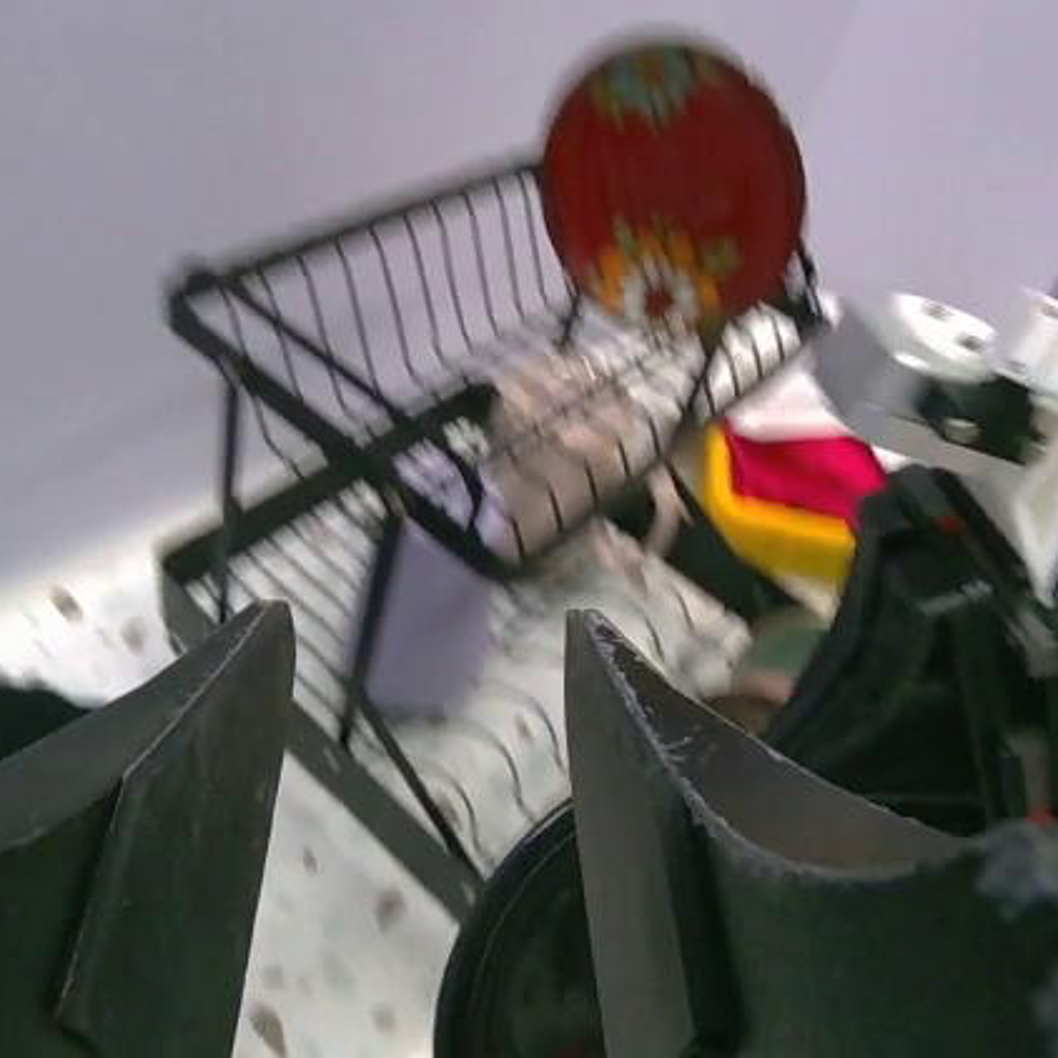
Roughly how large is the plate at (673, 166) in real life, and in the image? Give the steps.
Actual size ~ 15.3 cm
Edges: (653, 327), (693, 47)
Size in pixels = sqrt((693 - 653)**2 + (327 - 47)**2) = 283 px
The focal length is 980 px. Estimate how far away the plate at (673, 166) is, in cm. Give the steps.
Depth = focal length * actual size / size in pixels = 980 * 15.3 / 283 = 53.0 cm
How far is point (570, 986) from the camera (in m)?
0.29
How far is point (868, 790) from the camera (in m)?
0.28
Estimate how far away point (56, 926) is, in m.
0.06
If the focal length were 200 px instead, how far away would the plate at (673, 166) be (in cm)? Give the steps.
Depth = focal length * actual size / size in pixels = 200 * 15.3 / 283 = 10.8 cm
